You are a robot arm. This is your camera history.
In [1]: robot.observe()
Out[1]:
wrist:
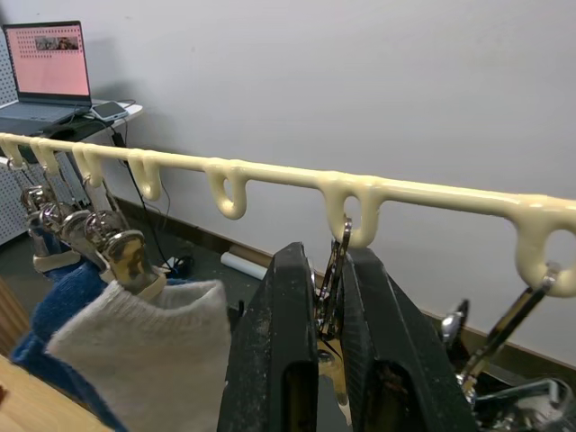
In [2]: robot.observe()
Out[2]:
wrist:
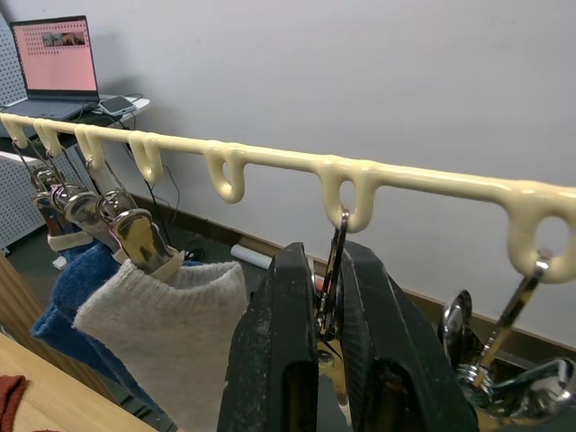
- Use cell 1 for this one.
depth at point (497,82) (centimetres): 66
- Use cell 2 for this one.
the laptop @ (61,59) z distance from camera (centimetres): 106
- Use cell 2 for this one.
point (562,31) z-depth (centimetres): 58
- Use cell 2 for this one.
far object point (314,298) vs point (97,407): point (97,407)
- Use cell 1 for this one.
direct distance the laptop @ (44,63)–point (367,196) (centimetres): 132
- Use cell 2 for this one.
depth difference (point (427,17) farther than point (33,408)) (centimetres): 33
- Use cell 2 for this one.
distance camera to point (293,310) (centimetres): 7
